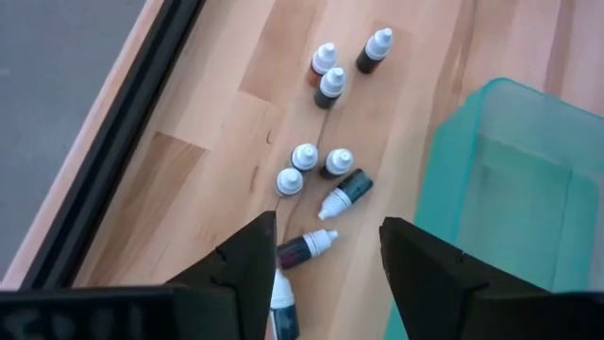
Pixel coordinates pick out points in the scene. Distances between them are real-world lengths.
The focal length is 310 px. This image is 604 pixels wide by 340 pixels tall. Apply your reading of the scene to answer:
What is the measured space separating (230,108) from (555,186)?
0.969 feet

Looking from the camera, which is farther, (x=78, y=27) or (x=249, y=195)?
(x=78, y=27)

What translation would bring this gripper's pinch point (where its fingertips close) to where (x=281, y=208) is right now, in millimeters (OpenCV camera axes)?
(-28, 8, 129)

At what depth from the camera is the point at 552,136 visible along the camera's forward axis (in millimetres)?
262

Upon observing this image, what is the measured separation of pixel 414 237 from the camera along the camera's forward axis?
8.4 centimetres

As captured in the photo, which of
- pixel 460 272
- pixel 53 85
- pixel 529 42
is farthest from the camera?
pixel 53 85

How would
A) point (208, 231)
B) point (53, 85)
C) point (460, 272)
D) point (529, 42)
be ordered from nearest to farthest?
1. point (460, 272)
2. point (208, 231)
3. point (529, 42)
4. point (53, 85)

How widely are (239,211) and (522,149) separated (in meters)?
0.257

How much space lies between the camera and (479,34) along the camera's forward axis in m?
0.289

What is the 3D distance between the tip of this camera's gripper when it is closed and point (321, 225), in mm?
132

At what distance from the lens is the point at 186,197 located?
0.751 feet

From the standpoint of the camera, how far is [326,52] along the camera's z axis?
8.47 inches

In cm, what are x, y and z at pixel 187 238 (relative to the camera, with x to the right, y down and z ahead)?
(-8.7, 4.8, 22.5)

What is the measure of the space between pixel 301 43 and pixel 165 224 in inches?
7.19

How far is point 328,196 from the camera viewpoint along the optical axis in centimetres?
23.4

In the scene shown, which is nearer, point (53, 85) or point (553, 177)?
point (553, 177)

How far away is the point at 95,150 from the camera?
0.688ft

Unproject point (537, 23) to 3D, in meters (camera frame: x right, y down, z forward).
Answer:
(0.231, -0.149, 0.300)

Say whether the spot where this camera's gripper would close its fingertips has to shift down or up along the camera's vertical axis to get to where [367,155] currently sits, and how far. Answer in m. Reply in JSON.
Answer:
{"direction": "up", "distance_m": 0.034}

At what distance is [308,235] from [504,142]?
19.9 centimetres

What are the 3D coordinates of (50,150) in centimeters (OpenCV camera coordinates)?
(-84.6, -7.5, 100.6)

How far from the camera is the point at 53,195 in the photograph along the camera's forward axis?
21.0 centimetres

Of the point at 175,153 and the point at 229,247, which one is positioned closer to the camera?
the point at 229,247

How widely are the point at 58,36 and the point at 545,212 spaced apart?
1.426m

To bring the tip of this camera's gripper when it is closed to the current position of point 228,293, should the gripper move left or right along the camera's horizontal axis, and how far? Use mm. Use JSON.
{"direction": "left", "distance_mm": 24}

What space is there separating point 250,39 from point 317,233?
0.169 metres

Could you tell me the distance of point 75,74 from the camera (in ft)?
3.443
